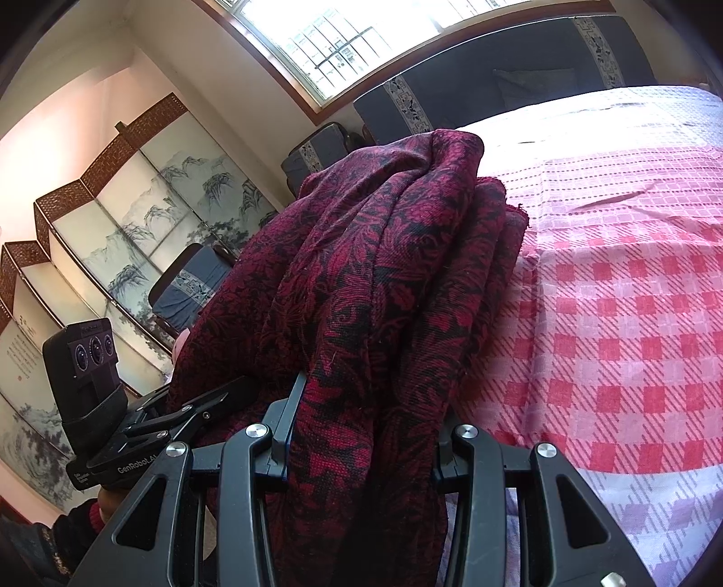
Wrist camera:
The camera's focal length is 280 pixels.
Camera-to-point at [462, 346] range? Report lengths in inches. 3.3
Give me the range from the camera to the point at [356, 104]. Report lengths in inches. 45.5
Is the camera closer to the point at [294, 532] than to the point at [183, 240]? Yes
How far does the camera sit from the point at [426, 371]? Report lengths in inches. 3.3
Estimate the distance from the camera to the point at [411, 116]. Report lengths in inches. 42.6
